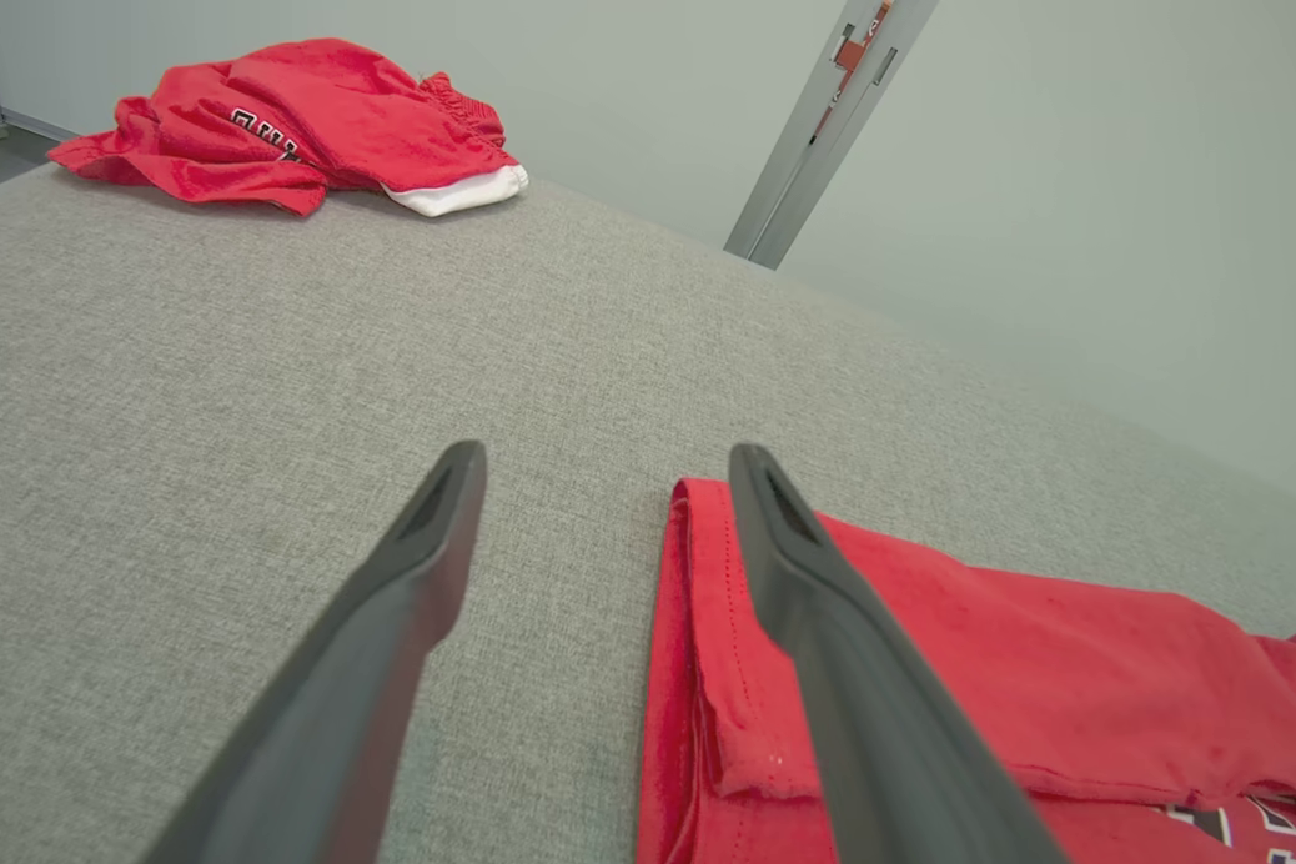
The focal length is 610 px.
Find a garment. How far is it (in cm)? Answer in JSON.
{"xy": [297, 120], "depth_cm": 29.5}
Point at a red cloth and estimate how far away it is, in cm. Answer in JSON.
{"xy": [1146, 713], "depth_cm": 20.6}
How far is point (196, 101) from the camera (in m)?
0.284
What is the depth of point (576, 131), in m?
0.687
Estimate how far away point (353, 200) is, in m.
0.316
